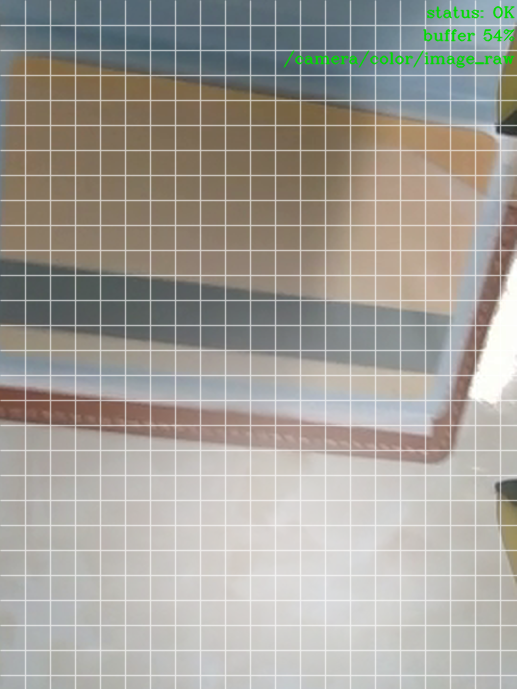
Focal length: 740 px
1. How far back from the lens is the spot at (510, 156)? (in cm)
13.1 centimetres.
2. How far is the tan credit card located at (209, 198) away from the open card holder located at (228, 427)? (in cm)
4.9 centimetres.
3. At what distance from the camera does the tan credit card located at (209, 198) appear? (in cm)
12.9 centimetres.
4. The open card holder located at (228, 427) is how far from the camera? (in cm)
15.4 centimetres.
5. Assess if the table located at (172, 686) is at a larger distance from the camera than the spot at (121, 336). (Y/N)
Y.
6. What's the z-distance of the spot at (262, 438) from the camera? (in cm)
15.7 centimetres.
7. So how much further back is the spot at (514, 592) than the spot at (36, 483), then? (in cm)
2.6 centimetres.
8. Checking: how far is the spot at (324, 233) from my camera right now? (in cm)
13.4 centimetres.
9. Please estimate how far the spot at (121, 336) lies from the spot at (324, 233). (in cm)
4.2 centimetres.
